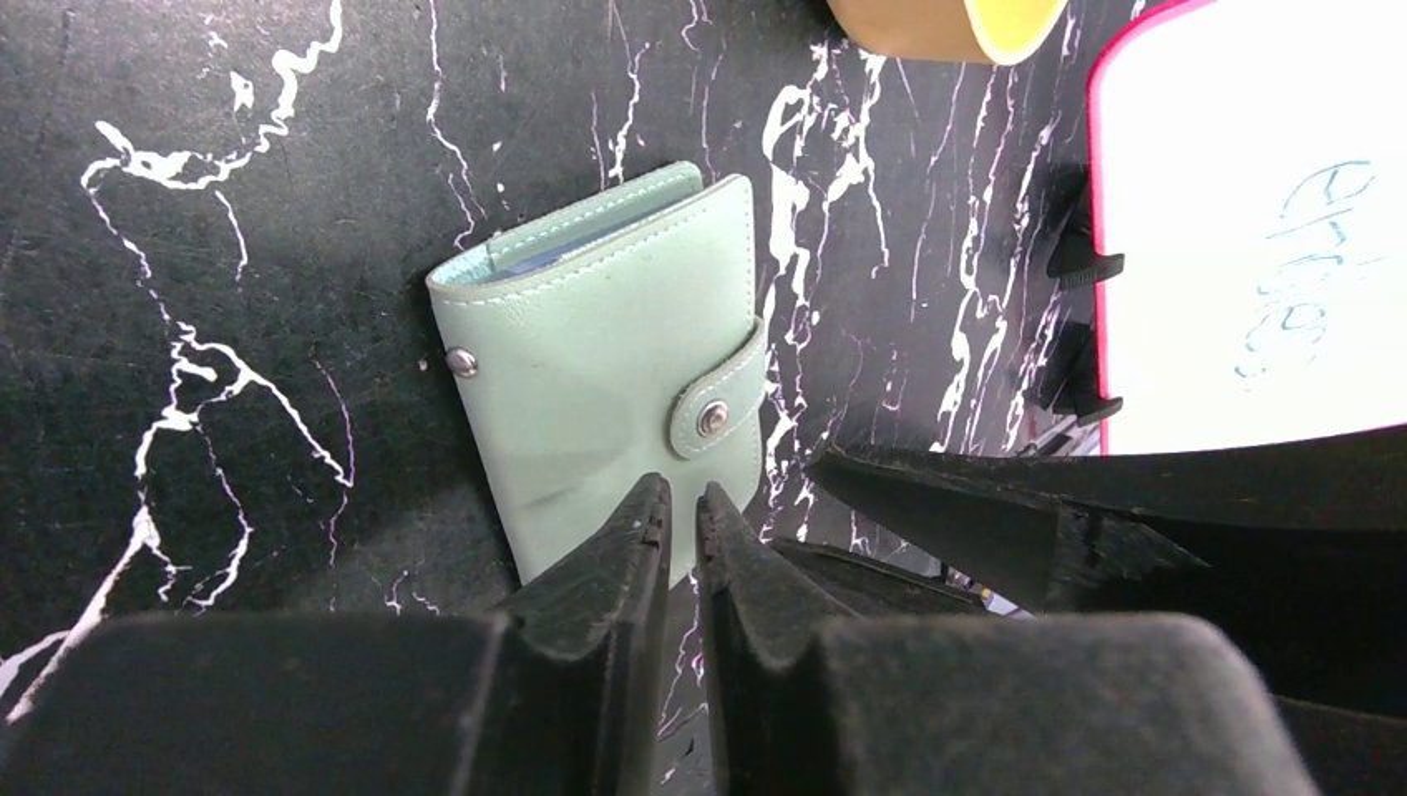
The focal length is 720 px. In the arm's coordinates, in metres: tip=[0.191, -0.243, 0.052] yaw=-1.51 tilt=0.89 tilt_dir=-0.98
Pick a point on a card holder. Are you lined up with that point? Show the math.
Card holder: at (603, 330)
Going straight down, the gripper lands at: (609, 453)
Error right in the image ≈ -0.002 m
Error up in the image ≈ 0.030 m
Image right, in the arm's axes = (cos(yaw), sin(yaw)) = (cos(-1.51), sin(-1.51)) = (0.061, -0.998)
Image up, in the arm's axes = (-sin(yaw), cos(yaw)) = (0.998, 0.061)
Move = error right × image right + error up × image up = -0.002 × (0.061, -0.998) + 0.030 × (0.998, 0.061) = (0.030, 0.004) m
Goal = tip + move = (0.191, -0.243) + (0.030, 0.004) = (0.221, -0.239) m
Length of the move = √(0.030² + 0.004²) = 0.030 m
Lined up (within 0.02 m)? 0.030 ≥ 0.02, so no
